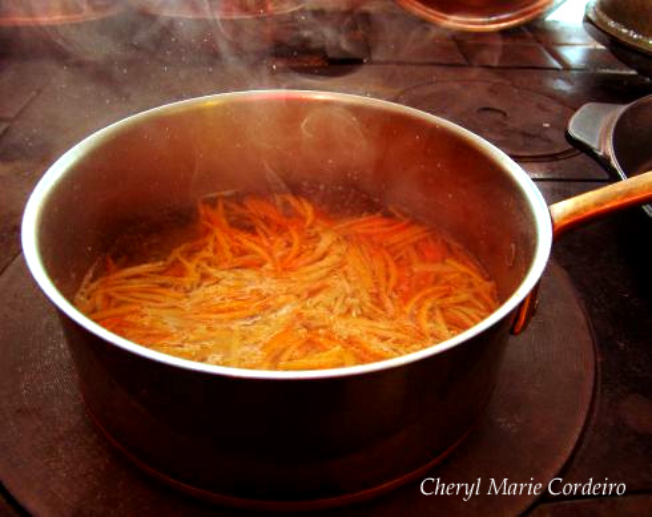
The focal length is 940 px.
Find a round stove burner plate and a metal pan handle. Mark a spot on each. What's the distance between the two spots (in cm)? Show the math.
Round stove burner plate: pixel (498, 114), depth ≈ 68.0 cm
Metal pan handle: pixel (595, 126), depth ≈ 57.2 cm
Gap in the image plane ≈ 4.6 cm
Depth gap = 68.0 − 57.2 = 10.8 cm
Distance = √(gap in the image plane² + depth gap²) = √(4.6² + 10.8²) = 11.7 cm
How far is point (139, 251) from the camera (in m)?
0.551
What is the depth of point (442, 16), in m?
0.599
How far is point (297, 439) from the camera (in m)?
0.386
